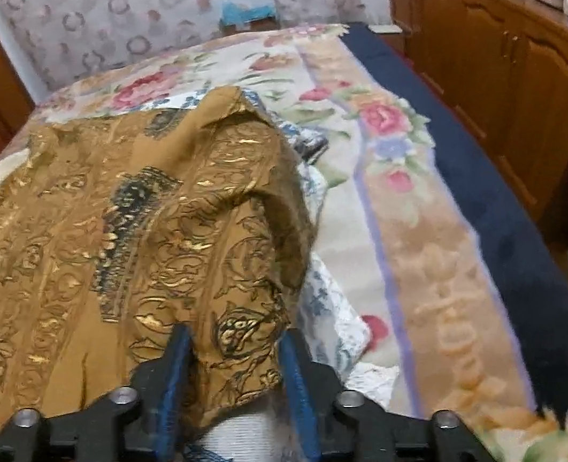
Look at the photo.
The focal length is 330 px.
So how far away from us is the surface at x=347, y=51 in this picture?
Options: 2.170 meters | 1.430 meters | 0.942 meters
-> 0.942 meters
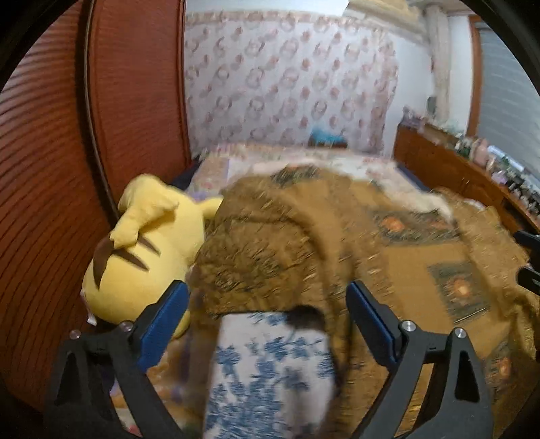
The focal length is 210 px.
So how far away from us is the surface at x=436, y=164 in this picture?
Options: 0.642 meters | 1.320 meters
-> 1.320 meters
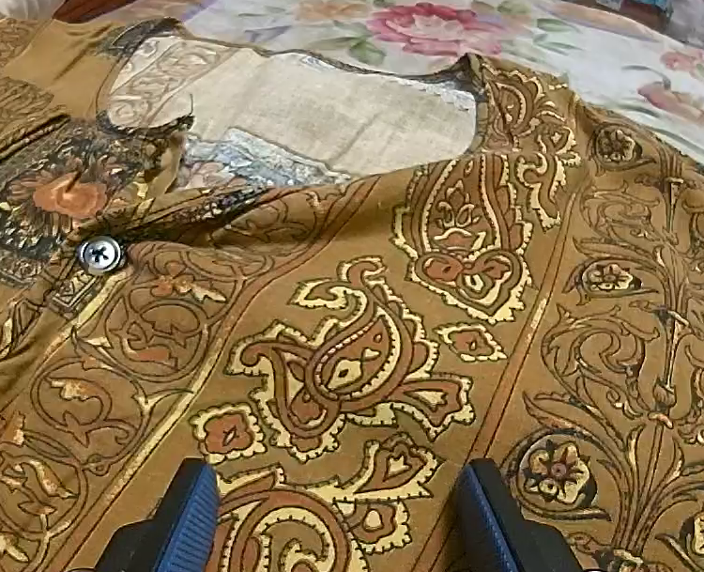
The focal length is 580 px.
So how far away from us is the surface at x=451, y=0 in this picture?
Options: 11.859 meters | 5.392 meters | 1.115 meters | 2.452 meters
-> 1.115 meters
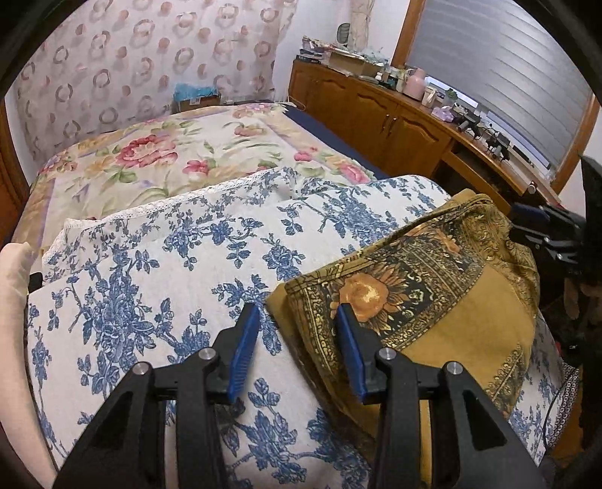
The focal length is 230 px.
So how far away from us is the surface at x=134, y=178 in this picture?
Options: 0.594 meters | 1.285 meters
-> 0.594 meters
